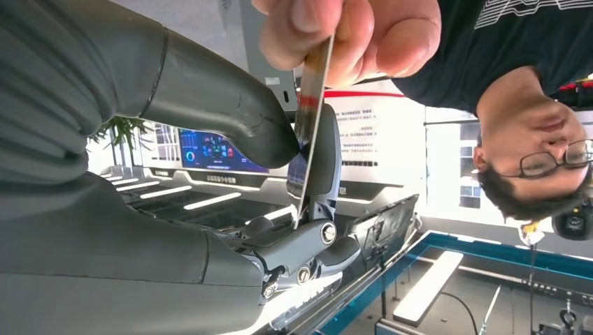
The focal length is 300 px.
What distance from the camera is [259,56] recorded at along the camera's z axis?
117.2 cm

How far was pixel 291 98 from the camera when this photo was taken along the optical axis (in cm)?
123.5

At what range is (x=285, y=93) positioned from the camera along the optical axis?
1.22 metres

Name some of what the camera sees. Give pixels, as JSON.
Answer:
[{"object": "thin card", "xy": [310, 118]}]

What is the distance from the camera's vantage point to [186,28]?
294.0cm

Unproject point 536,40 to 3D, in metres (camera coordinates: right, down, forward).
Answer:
(0.478, -0.259, 0.591)

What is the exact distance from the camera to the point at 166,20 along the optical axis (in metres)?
2.70

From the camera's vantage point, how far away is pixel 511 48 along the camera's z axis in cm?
60.6

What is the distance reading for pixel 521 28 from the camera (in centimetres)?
58.8

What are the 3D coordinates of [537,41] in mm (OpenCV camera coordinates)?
(480, -258, 592)

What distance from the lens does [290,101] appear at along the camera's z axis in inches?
48.64
